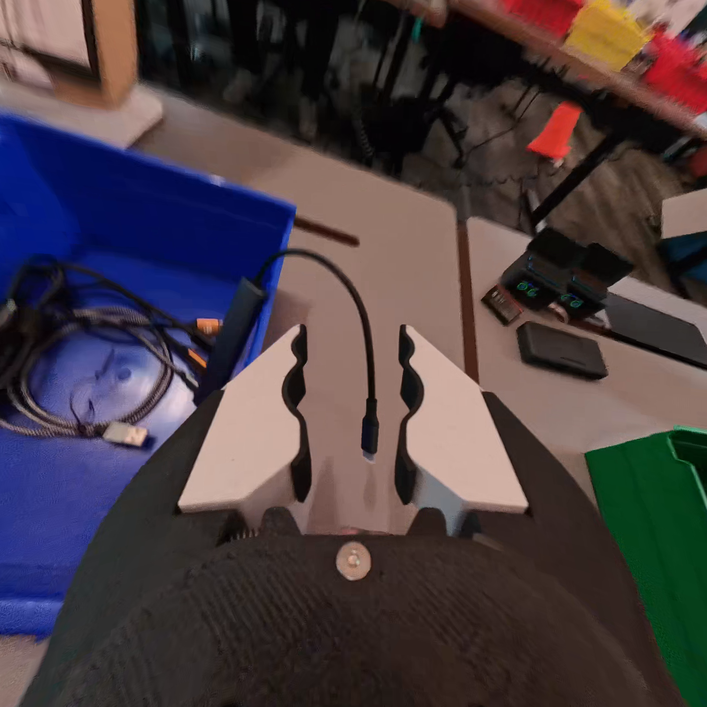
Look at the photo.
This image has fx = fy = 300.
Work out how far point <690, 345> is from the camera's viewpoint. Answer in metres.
0.55 metres

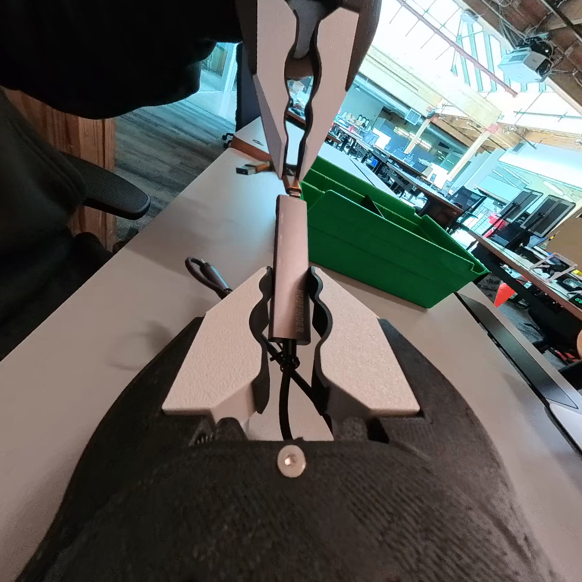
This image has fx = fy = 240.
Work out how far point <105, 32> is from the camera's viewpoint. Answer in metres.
0.22 metres

